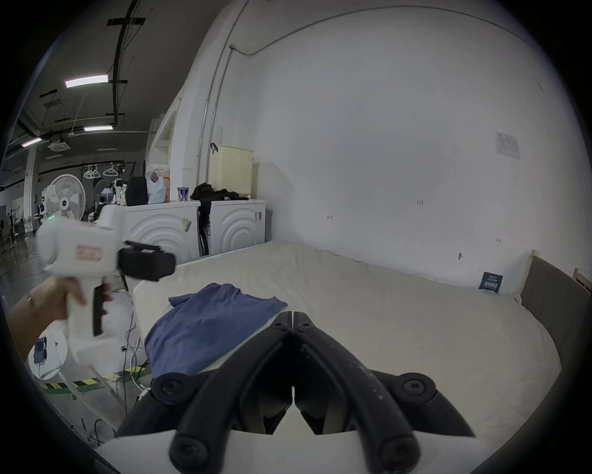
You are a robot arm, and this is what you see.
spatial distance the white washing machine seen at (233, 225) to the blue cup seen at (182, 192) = 47.6 cm.
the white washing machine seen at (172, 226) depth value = 93.3 cm.
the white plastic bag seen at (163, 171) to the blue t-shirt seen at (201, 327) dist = 111.3 cm.
